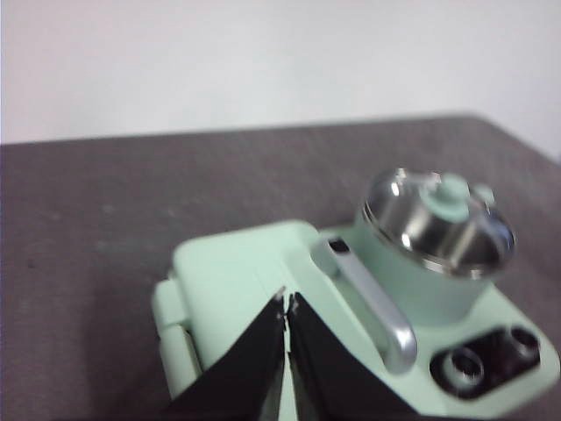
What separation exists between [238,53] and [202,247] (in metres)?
0.434

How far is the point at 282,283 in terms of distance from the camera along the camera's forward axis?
382 millimetres

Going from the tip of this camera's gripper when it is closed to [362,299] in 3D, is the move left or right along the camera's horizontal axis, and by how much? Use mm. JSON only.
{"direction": "right", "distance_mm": 65}

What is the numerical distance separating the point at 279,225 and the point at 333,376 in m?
0.377

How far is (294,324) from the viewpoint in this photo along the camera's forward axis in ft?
0.322

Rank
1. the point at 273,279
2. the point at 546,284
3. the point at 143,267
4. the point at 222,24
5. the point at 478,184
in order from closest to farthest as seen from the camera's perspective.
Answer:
the point at 273,279, the point at 143,267, the point at 546,284, the point at 222,24, the point at 478,184

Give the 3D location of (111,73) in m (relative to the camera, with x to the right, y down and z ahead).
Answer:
(-0.276, -0.217, 0.630)

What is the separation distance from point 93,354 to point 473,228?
1.338 ft

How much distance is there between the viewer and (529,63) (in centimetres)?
108.5

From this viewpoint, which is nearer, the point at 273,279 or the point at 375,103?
the point at 273,279

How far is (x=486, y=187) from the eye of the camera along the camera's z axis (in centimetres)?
77.9

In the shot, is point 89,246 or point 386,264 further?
point 89,246

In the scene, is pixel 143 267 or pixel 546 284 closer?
pixel 143 267

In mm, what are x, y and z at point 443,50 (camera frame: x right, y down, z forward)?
(357, -368, 918)

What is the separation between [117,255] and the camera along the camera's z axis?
0.490 metres

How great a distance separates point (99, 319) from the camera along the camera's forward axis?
1.380 ft

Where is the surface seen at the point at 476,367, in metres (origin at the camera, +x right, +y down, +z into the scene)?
(0.170, 0.142, 0.361)

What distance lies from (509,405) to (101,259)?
0.457 m

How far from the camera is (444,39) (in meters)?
0.902

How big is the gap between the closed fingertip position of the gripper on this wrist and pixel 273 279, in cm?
25.5

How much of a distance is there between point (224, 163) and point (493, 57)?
30.20 inches

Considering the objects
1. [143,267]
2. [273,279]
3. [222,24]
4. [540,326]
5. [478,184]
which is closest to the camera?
[273,279]

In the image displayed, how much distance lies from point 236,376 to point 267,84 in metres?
0.745

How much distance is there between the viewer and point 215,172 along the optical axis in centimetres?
66.1

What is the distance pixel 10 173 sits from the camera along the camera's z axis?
571 millimetres

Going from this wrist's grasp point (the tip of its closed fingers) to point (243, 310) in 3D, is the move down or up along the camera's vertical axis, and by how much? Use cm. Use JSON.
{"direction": "down", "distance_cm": 6.1}

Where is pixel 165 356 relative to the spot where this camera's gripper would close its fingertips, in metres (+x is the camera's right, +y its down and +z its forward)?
(-0.102, 0.095, 0.202)
